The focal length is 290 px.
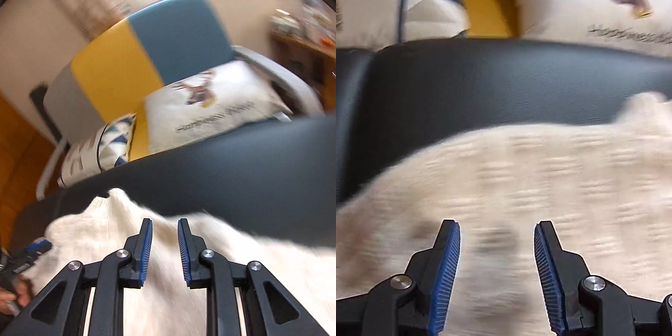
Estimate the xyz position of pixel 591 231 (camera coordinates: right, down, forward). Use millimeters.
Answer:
(49, 36, 151)

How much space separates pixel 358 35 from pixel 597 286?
48.3 centimetres

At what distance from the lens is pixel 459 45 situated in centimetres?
24.3

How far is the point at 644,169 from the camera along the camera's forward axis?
17.7 cm

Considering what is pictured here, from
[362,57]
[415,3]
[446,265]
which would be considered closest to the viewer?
[446,265]

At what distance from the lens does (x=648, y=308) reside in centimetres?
7.1

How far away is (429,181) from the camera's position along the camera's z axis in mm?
150

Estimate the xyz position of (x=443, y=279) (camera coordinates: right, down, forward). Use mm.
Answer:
(-19, 36, 86)

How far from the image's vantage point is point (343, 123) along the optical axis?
0.19 meters

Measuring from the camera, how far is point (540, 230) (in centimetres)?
11.4

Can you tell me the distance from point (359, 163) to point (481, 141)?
9.0 cm

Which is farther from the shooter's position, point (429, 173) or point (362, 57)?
point (362, 57)

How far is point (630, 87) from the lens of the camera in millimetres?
247

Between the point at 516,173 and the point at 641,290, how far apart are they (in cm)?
10.0

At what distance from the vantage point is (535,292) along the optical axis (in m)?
0.13

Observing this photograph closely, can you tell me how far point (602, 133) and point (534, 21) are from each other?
0.40 metres

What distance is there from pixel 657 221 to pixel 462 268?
12.1cm

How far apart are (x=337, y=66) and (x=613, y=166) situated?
0.804 ft

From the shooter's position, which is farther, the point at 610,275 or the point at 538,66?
the point at 538,66

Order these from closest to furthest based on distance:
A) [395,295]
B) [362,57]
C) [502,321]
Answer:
[395,295] → [502,321] → [362,57]

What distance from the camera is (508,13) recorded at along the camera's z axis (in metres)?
0.58

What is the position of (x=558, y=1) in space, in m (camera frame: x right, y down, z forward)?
(0.108, -0.321, 0.479)
